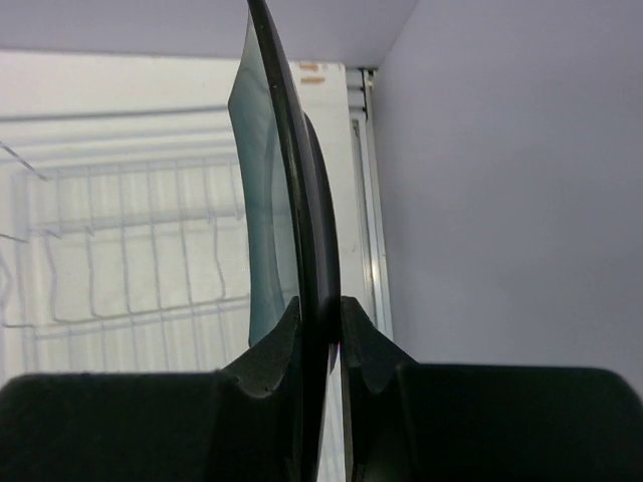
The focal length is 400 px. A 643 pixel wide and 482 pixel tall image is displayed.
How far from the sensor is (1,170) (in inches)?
16.55

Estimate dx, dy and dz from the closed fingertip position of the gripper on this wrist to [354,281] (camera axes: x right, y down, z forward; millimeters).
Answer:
(37, 24, 347)

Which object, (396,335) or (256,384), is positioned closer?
(256,384)

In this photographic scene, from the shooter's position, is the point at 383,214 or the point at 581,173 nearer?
the point at 581,173

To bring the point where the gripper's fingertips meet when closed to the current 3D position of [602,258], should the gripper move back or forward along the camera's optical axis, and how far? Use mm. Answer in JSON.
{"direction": "forward", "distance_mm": 77}

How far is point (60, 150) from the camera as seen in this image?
0.435m

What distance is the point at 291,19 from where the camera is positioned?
43.0 centimetres

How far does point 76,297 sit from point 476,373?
18.86 inches

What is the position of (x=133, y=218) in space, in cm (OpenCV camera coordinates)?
(-21.7, -2.8, 44.1)

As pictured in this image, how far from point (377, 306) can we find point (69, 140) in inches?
16.30

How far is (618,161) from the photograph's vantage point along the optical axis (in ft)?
0.698

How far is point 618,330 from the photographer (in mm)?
218

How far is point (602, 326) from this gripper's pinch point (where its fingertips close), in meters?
0.183

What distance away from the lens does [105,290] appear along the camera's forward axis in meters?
0.426

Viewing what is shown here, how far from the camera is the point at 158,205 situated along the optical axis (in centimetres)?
44.8

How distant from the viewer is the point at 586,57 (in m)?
0.228

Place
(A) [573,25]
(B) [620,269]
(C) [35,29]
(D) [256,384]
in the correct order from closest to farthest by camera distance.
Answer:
(D) [256,384], (B) [620,269], (A) [573,25], (C) [35,29]

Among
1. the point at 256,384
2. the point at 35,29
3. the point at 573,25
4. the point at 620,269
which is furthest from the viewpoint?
the point at 35,29

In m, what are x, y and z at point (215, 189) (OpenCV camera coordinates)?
(-0.130, -0.064, 0.462)

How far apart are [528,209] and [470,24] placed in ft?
0.564

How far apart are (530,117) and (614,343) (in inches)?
6.09

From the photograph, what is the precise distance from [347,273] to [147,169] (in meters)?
0.265

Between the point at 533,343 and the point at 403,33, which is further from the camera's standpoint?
the point at 403,33

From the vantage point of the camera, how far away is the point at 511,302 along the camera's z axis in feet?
0.994

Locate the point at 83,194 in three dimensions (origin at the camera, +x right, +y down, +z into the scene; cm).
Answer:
(-26.9, -5.5, 43.4)

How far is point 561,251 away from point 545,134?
79 mm

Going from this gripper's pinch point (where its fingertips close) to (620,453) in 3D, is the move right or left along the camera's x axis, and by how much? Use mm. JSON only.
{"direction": "right", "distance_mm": 24}
